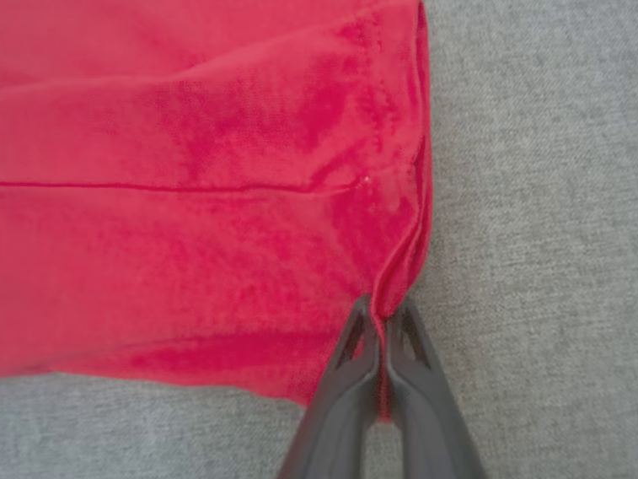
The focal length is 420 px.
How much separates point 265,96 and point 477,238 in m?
0.066

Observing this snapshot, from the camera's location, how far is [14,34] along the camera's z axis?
14.5 centimetres

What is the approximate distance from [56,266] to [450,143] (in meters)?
0.108

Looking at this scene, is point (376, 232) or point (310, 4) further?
point (310, 4)

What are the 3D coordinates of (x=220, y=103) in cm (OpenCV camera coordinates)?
(-2.5, -3.5, 11.7)

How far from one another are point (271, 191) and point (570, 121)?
80 millimetres

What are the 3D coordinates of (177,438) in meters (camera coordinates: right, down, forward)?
(-0.034, 0.049, 0.107)

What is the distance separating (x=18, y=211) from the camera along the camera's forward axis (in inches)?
4.98

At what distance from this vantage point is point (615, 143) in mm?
96

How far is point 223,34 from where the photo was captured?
128mm

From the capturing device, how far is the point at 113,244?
0.390ft

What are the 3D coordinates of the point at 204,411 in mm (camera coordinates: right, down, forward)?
(-28, 42, 107)

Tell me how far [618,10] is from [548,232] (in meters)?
0.071

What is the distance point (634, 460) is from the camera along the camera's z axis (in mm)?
81

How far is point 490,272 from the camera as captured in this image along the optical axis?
0.096 meters

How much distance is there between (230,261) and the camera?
0.111m

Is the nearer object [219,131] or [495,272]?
[495,272]

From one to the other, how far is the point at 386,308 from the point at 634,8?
110 millimetres

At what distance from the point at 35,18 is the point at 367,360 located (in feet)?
0.485

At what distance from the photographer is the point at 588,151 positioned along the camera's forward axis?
0.318 ft
